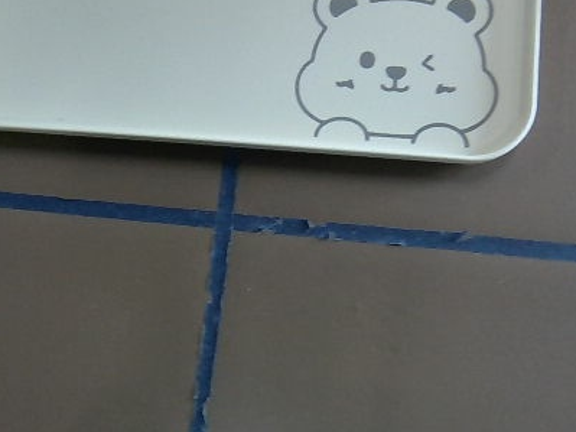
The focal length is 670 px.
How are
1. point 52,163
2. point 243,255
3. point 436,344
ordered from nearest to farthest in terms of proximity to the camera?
1. point 436,344
2. point 243,255
3. point 52,163

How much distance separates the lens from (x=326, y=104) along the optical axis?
1.270ft

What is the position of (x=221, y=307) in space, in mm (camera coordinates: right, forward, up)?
(-37, 370, -51)

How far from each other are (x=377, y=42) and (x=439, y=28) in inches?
1.41

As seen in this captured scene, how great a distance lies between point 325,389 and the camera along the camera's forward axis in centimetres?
35.3

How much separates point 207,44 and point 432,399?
0.241 m

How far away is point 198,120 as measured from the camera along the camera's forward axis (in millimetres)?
393

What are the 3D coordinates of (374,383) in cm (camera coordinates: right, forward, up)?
(4.6, 35.1, -8.9)

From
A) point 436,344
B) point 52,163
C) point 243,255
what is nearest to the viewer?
point 436,344

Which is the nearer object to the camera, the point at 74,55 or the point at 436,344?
the point at 436,344

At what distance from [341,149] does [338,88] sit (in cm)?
4.1

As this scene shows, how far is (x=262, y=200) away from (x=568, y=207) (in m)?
0.166

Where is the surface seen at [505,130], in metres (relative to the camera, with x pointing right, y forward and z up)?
(0.119, 0.369, 0.046)

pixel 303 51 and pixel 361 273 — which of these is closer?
pixel 361 273

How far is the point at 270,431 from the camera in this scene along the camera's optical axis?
35.2 cm

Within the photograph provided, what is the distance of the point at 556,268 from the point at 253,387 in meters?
0.174

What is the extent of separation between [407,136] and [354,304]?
9.9 centimetres

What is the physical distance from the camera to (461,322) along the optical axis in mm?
352

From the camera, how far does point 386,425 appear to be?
34.5cm

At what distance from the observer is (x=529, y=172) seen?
36.6 cm

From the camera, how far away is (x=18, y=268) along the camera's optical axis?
0.390m

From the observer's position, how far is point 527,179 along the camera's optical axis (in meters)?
0.365
